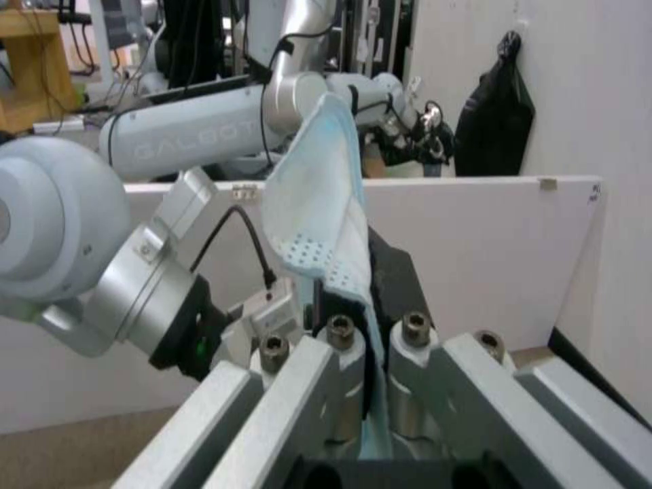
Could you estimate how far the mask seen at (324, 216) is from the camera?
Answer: Somewhere near 4.5 in.
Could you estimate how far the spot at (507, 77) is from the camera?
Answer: Somewhere near 41.6 in.
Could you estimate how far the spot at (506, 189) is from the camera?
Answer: Somewhere near 29.2 in.
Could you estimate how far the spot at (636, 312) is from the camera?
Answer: Somewhere near 29.9 in.
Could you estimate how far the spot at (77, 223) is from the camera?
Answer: Somewhere near 9.3 in.
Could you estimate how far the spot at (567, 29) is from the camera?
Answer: Somewhere near 35.3 in.
